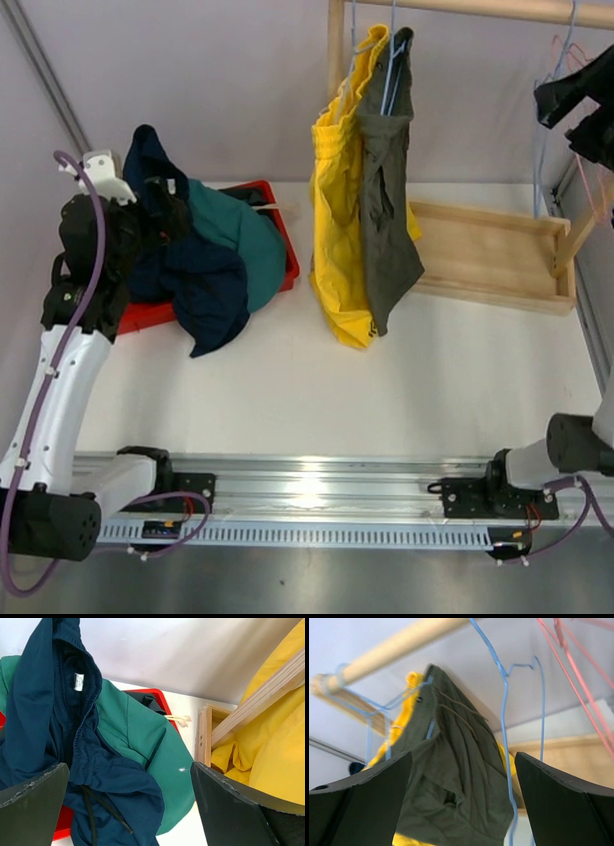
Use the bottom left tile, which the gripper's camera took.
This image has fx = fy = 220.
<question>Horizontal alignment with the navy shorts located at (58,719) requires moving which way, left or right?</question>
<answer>Left</answer>
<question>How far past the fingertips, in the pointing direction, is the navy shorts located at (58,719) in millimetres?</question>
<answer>184 millimeters</answer>
